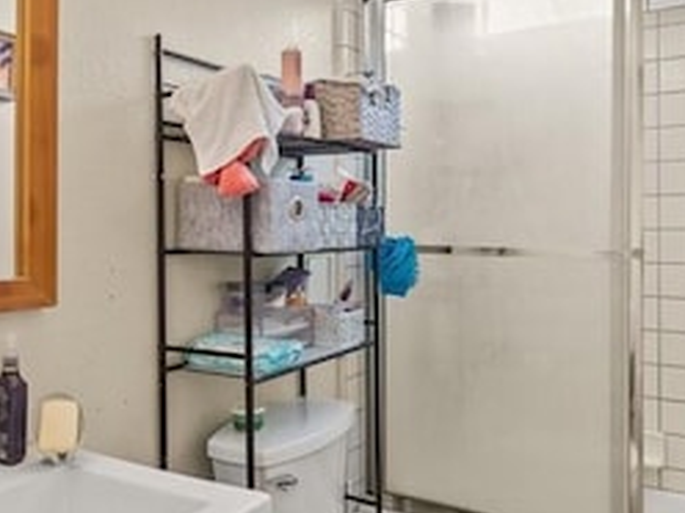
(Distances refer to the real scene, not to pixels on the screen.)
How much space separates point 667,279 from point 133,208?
1.96 m

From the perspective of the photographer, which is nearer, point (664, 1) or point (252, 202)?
point (252, 202)

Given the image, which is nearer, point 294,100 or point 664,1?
point 294,100

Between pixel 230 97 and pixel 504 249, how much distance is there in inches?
42.1

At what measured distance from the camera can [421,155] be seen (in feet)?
7.34

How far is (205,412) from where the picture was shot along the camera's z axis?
1609mm

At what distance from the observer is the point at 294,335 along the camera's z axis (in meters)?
1.68

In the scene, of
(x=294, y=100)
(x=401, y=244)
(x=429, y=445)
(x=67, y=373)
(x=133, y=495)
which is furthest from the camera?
(x=429, y=445)

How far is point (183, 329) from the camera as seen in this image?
1535mm

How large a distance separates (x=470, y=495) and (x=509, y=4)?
1420 mm

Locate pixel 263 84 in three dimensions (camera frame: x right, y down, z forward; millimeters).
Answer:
(-153, -327, 1339)

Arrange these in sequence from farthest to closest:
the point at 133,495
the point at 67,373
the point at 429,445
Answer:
the point at 429,445 → the point at 67,373 → the point at 133,495

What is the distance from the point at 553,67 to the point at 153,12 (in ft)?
3.71

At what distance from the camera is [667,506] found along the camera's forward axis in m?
2.51

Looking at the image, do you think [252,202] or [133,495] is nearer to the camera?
[133,495]

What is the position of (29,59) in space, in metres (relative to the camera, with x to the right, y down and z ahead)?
(-0.52, -0.33, 1.15)

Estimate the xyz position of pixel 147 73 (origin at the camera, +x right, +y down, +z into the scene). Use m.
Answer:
(-0.40, -0.37, 1.42)

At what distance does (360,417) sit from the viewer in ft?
7.44

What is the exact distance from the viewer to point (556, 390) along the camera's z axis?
209 cm

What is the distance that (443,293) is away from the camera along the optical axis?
2230 millimetres

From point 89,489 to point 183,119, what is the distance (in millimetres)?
698

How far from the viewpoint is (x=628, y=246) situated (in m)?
1.95

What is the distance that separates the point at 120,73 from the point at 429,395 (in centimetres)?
137
